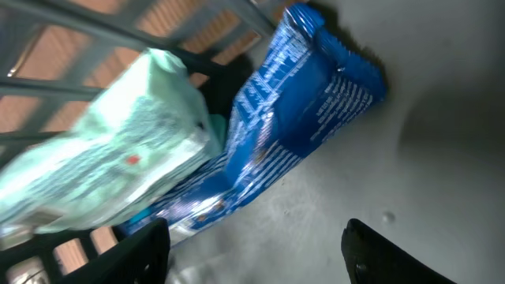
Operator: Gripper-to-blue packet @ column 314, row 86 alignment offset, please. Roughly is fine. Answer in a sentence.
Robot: Shift it 27 mm right and 45 mm up.
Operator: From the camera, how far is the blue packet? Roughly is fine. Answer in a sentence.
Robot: The blue packet sits about 113 mm away.
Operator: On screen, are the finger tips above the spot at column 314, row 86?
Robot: No.
